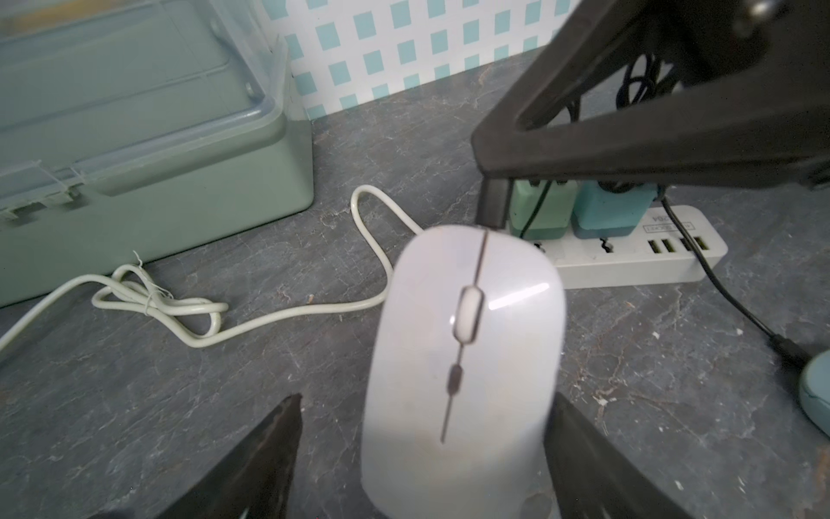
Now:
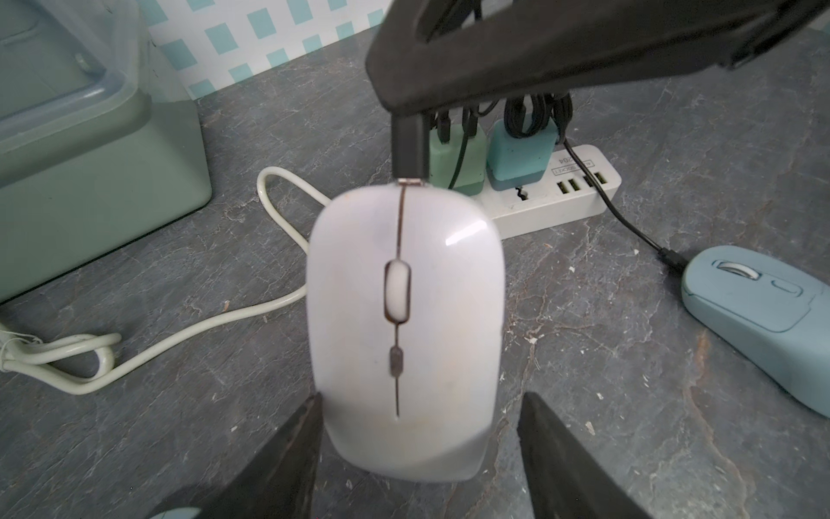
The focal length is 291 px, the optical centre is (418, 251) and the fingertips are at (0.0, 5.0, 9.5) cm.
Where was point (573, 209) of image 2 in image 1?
[664, 270]
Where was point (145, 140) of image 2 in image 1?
[277, 152]
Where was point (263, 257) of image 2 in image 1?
[346, 262]
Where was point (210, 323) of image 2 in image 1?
[296, 311]
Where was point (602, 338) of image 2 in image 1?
[687, 420]
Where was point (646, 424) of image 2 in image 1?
out of view
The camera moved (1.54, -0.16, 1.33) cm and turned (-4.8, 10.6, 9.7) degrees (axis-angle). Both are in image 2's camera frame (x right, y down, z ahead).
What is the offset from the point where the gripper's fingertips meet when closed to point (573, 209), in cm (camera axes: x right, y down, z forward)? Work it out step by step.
Match in image 1: (664, 270)
Lens distortion: small
With the camera's turn undone = (664, 270) rotated by (4.8, -10.6, -9.7) degrees = (582, 212)
Parallax in x = 582 − 573 = 9 px, too small to triangulate
Depth by eye ≈ 23.1 cm
Right of the camera ≈ 12.3 cm
Down from the camera ≈ -3.1 cm
Offset = (right, down, depth) − fingertips = (12.3, -3.1, 23.1) − (0.0, 5.0, 9.5) = (12.3, -8.1, 13.6) cm
Between the fingers? no
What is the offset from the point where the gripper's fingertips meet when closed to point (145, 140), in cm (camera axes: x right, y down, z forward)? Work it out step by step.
Match in image 1: (277, 152)
Lens distortion: small, but non-square pixels can throw off triangulation
Depth by eye ≈ 21.4 cm
Right of the camera ≈ -20.2 cm
Down from the camera ≈ -7.6 cm
Offset = (right, down, depth) − fingertips = (-20.2, -7.6, 21.4) − (0.0, 5.0, 9.5) = (-20.2, -12.6, 11.9) cm
Between the fingers? no
